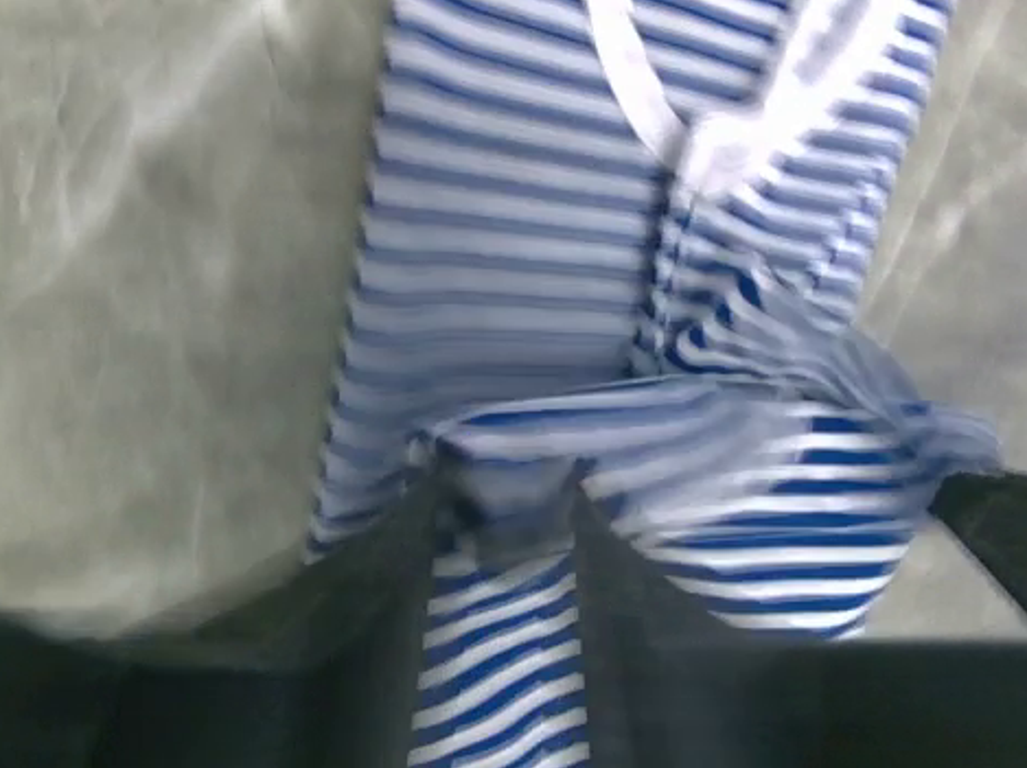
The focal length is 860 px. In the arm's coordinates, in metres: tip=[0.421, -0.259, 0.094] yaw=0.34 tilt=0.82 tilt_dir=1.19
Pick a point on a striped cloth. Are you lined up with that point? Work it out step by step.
Striped cloth: pixel (625, 14)
Where the gripper would land if lowered vertically: (337, 366)
Offset right in the picture ≈ 0.081 m
Offset up in the picture ≈ 0.085 m
Picture right, in the arm's axes = (cos(yaw), sin(yaw)) = (cos(0.34), sin(0.34)) = (0.943, 0.333)
Picture up, in the arm's axes = (-sin(yaw), cos(yaw)) = (-0.333, 0.943)
Move = offset right × picture right + offset up × picture up = 0.081 × (0.943, 0.333) + 0.085 × (-0.333, 0.943) = (0.048, 0.107) m
New position = tip + move = (0.421, -0.259) + (0.048, 0.107) = (0.469, -0.152) m
Length of the move = √(0.048² + 0.107²) = 0.117 m
Lined up (within 0.02 m)? 0.117 ≥ 0.02, so no
